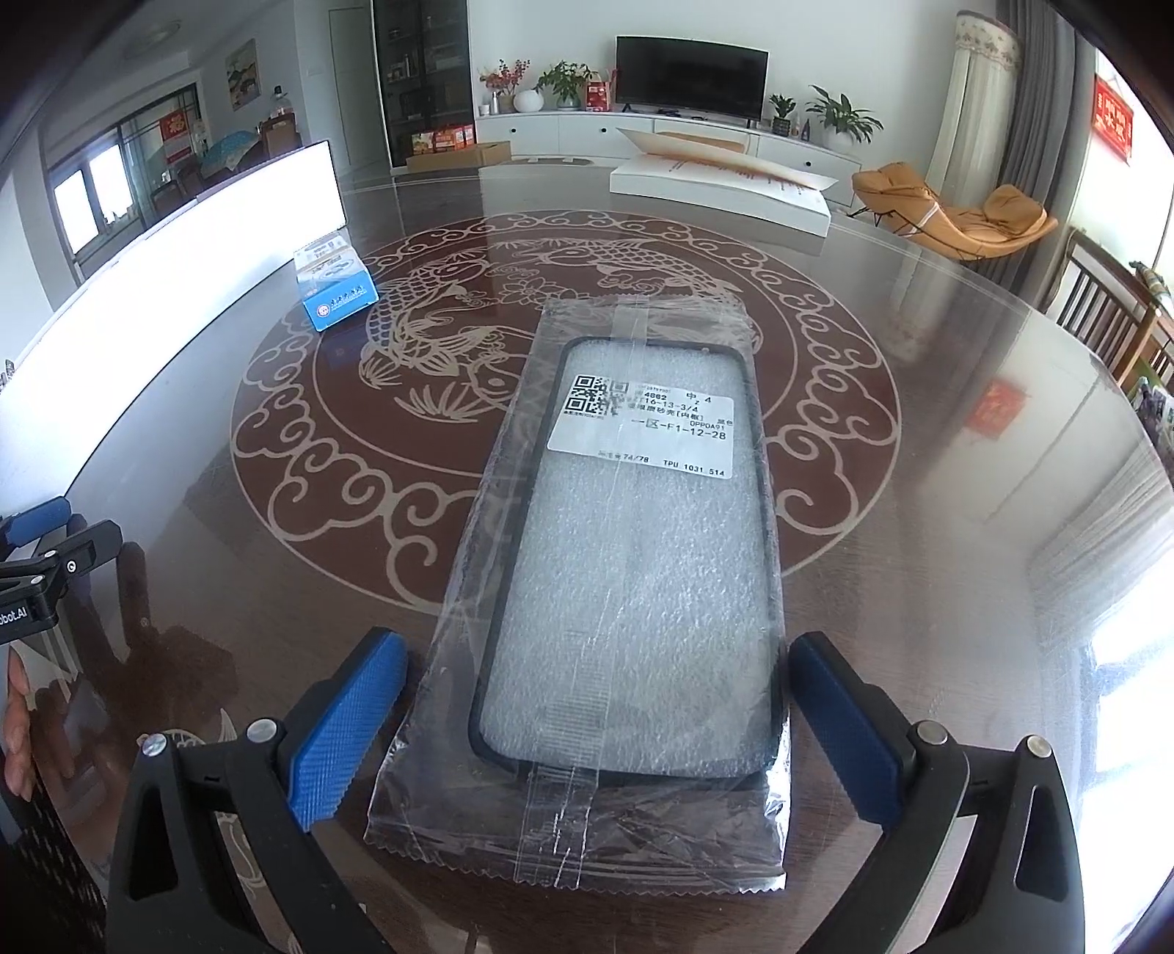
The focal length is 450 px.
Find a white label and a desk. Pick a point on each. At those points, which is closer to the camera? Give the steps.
White label: at (649, 426), depth ~ 14.6 cm
Desk: at (953, 441), depth ~ 16.6 cm
Compare the depths: 14.6 < 16.6
Closer: white label
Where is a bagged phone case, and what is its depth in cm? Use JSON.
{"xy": [623, 580], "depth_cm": 11.5}
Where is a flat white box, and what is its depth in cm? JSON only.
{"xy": [722, 188], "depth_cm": 31.8}
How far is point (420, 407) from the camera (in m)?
0.171
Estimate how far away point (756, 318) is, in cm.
21.4
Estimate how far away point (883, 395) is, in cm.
18.1
